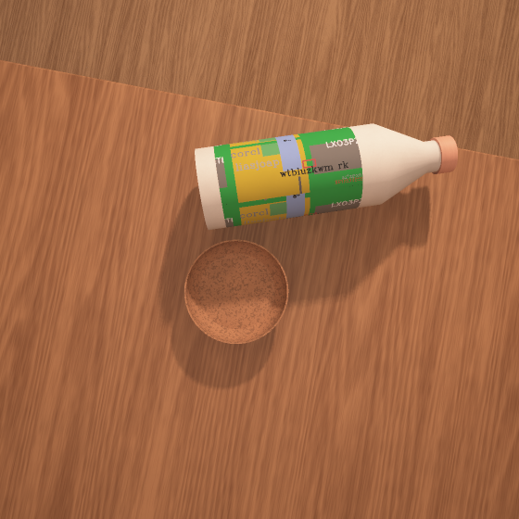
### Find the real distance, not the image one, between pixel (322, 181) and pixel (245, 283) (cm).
11.3

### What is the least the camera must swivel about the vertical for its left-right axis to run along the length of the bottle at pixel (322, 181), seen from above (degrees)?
9

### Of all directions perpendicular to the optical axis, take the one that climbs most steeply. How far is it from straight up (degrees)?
87

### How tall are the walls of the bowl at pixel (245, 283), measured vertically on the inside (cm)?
1.9

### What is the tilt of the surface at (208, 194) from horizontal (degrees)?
19

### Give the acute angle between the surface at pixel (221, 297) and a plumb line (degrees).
90

